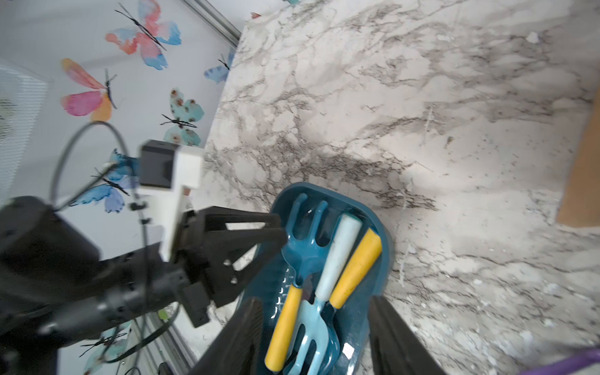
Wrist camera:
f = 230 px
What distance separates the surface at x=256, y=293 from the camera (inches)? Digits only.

12.3

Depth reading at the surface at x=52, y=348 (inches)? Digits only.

7.1

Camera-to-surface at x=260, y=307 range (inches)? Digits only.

3.8

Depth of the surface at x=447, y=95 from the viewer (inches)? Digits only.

10.0

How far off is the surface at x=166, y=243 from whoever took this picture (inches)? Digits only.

7.4

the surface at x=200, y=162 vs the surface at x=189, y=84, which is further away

surface at x=189, y=84

